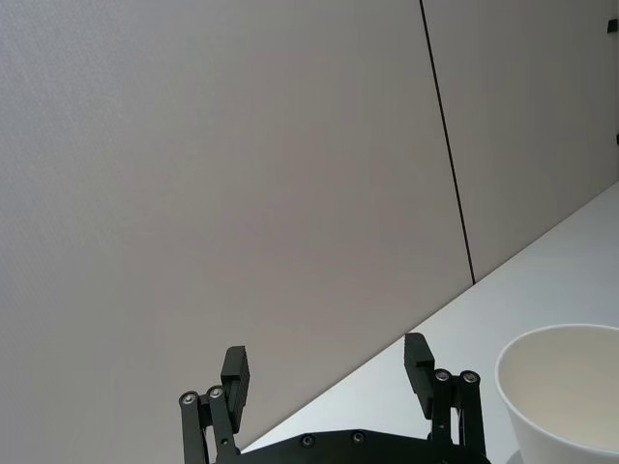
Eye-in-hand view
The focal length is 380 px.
[request] Tell me how much more distant the spot at pixel (386, 366) is than the spot at pixel (253, 101).
[reply] 0.076 m
[request] From the camera's point of view, which is nearer: the spot at pixel (545, 239) or the spot at pixel (169, 61)?
[reply] the spot at pixel (169, 61)
[request] For this image, determine the depth of the spot at pixel (5, 88).
[reply] 0.241 m
[request] Checking: how far is the spot at pixel (47, 107) from my camera right now?
[reply] 0.253 m
[request] How much distance separates the camera from the spot at pixel (141, 144)?
[reply] 0.285 m
[request] how far the spot at pixel (545, 239) from the spot at pixel (141, 144)
[reply] 0.551 m
[request] How far does the spot at pixel (253, 101) sit from the spot at pixel (47, 107)?
[reply] 0.149 m
